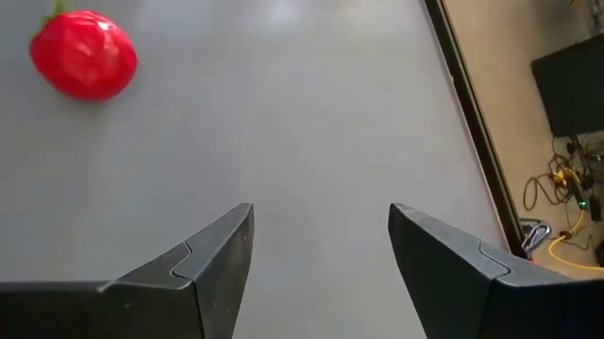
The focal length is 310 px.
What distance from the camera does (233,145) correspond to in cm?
32.4

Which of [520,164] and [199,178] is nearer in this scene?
[199,178]

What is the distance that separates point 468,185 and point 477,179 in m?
0.025

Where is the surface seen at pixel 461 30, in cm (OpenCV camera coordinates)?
(109.7, -95.9, 207.8)

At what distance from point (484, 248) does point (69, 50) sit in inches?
10.90

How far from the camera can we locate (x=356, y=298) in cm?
37.3

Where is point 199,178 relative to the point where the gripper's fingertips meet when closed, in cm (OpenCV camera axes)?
(-11.3, -1.0, 19.5)

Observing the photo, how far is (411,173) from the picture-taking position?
436 millimetres

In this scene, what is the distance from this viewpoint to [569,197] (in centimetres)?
239.0

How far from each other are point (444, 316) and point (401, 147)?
0.380 metres

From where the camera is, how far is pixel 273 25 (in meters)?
0.364

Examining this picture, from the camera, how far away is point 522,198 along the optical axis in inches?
83.45

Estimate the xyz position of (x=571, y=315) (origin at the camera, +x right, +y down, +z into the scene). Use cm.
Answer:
(3.9, 2.1, 4.3)

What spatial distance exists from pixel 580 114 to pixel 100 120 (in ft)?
9.791

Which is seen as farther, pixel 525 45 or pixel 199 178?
pixel 525 45

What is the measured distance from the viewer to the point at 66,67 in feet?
0.720

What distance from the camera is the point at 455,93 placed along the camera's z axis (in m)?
0.500

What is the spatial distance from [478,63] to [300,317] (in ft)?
7.703

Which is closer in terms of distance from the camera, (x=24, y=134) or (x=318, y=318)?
(x=24, y=134)

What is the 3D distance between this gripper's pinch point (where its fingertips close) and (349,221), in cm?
27.9

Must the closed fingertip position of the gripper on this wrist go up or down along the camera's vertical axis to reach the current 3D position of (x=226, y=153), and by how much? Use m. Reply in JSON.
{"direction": "up", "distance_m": 0.035}

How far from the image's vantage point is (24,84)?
25.0cm

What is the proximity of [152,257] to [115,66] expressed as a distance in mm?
167

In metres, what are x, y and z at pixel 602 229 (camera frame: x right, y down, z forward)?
(2.524, 0.500, 2.545)

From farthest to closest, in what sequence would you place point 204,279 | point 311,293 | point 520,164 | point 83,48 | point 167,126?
point 520,164 → point 311,293 → point 167,126 → point 83,48 → point 204,279

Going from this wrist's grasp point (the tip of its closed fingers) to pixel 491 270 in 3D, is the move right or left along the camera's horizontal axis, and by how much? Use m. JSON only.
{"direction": "right", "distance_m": 0.027}

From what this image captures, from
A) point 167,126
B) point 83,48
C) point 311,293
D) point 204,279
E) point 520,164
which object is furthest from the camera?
point 520,164
